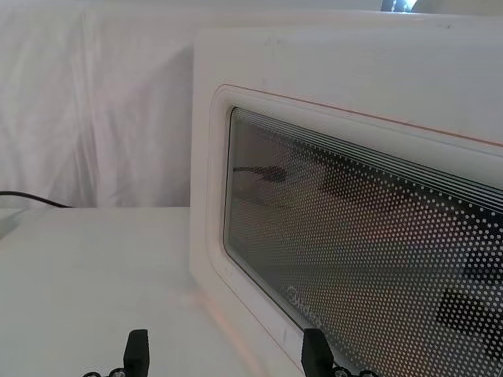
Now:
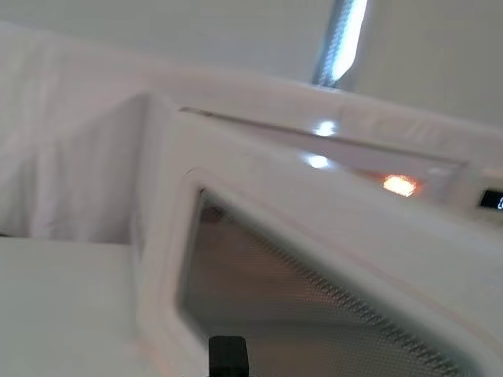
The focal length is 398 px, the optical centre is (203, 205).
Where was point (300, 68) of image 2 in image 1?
[365, 1]
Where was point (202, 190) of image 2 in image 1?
[234, 108]
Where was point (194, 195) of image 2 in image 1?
[226, 116]
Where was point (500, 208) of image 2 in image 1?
out of view
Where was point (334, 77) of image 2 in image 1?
[407, 5]
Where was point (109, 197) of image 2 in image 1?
[167, 161]
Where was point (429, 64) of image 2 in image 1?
out of view
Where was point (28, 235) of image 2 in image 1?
[95, 206]
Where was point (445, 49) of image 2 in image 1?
out of view
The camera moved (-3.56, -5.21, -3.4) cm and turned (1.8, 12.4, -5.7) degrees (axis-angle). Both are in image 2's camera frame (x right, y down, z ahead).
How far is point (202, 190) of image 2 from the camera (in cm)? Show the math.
Same point in image 1: (234, 108)
Lens distortion: small
With the camera's turn undone = (234, 108) rotated by (-1.8, -12.4, 5.7) degrees = (157, 120)
Disparity in y = 120 - 190 = -70 px
Pixels from centre = 120 - 205 = -85 px
Depth = (focal length * move down - pixels from centre * move ahead) / disparity = (398 * (-5.21) - (-85) * (-3.4)) / (-70) = (-2073.58 - 289) / (-70) = -2362.58 / (-70) = 33.8 cm
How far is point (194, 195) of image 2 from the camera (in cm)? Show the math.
Same point in image 1: (226, 116)
Lens distortion: small
With the camera's turn undone = (226, 116) rotated by (-1.8, -12.4, 5.7) degrees = (148, 127)
Disparity in y = 127 - 195 = -68 px
Pixels from centre = 127 - 205 = -78 px
Depth = (focal length * move down - pixels from centre * move ahead) / disparity = (398 * (-5.21) - (-78) * (-3.4)) / (-68) = (-2073.58 - 265.2) / (-68) = -2338.78 / (-68) = 34.4 cm
